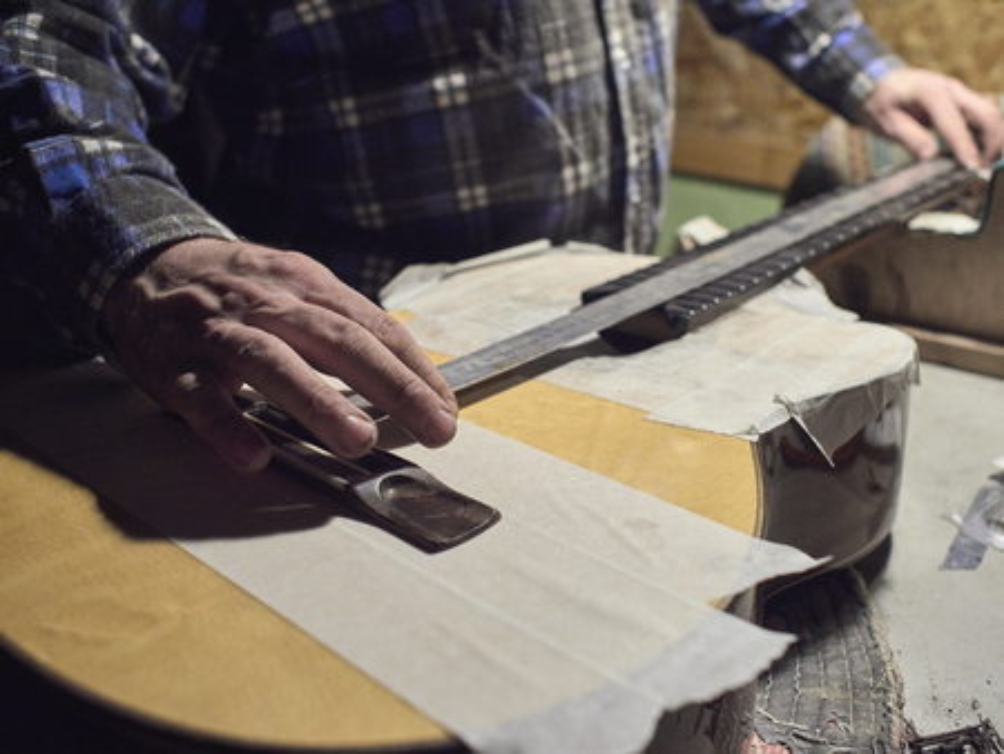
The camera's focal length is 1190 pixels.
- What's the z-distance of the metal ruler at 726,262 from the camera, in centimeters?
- 71.5 centimeters from the camera.
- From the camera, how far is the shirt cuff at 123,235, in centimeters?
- I'd estimate 57.1 centimeters.
